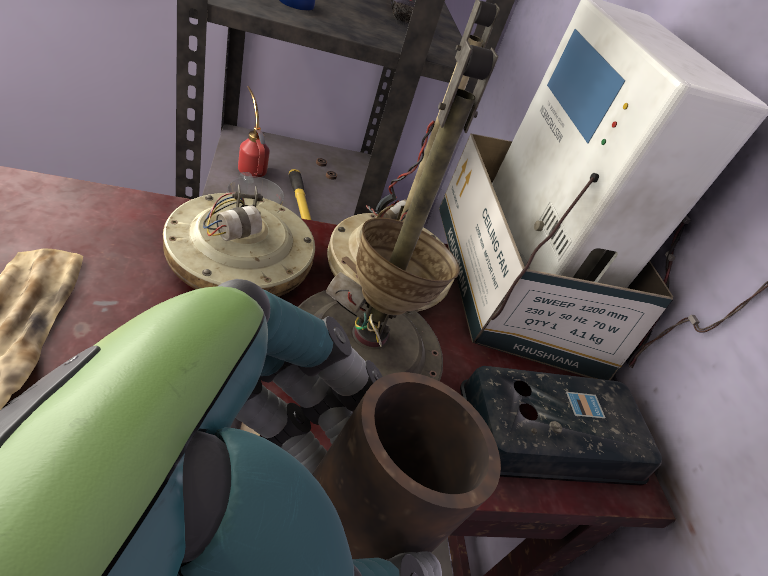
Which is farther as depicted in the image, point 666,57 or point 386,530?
point 666,57

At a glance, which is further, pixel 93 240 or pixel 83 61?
pixel 83 61

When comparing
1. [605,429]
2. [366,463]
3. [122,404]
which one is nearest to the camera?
[122,404]

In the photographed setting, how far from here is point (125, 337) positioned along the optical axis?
0.349ft

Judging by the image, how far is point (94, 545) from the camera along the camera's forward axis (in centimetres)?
6.9

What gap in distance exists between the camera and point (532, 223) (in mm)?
838

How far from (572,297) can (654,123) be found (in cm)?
24.7

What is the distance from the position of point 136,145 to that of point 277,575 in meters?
1.80

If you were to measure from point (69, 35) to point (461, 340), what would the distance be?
1365mm

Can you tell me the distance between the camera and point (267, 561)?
92mm

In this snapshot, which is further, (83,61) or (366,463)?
(83,61)

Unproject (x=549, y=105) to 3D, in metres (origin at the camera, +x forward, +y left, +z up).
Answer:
(0.840, -0.264, 0.292)

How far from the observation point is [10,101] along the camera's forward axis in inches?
59.96

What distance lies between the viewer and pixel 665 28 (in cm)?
77.7

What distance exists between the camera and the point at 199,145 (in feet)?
2.92

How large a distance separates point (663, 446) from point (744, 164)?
0.39 m

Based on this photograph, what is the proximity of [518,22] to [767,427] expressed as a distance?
3.922 ft

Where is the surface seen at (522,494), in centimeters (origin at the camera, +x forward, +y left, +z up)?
(65.3, -17.2, -25.7)

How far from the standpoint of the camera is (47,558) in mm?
65

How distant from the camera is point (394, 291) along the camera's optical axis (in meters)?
0.56

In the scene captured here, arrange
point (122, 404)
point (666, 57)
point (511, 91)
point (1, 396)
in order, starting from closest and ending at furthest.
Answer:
1. point (122, 404)
2. point (1, 396)
3. point (666, 57)
4. point (511, 91)

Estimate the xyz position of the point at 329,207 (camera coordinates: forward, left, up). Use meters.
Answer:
(1.422, 0.147, 0.218)

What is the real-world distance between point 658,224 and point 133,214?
76.6 centimetres
